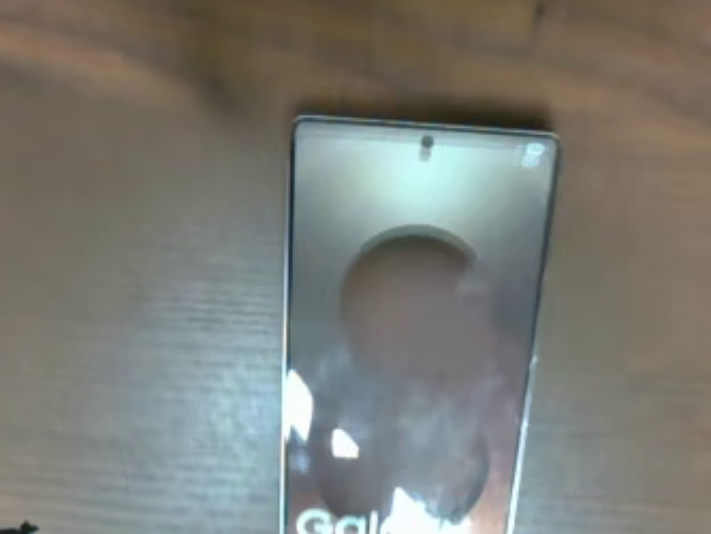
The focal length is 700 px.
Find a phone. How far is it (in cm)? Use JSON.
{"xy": [421, 197], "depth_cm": 20.4}
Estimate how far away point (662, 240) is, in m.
0.22
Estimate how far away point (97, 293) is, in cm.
20.8
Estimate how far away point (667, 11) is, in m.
0.20
